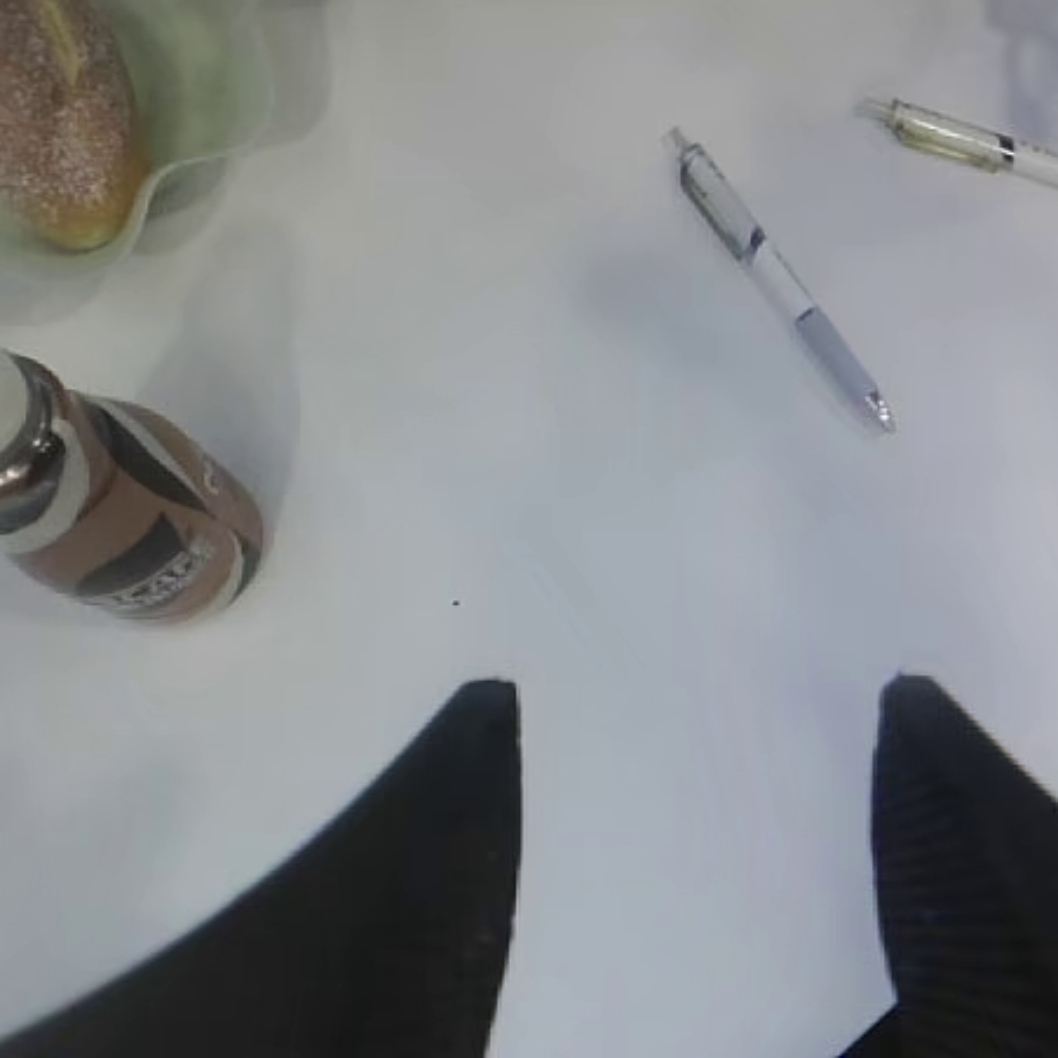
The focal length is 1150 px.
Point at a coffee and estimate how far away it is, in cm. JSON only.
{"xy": [113, 533], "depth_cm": 31.1}
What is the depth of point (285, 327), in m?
0.43
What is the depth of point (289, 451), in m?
0.42
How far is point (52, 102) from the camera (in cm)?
39.3
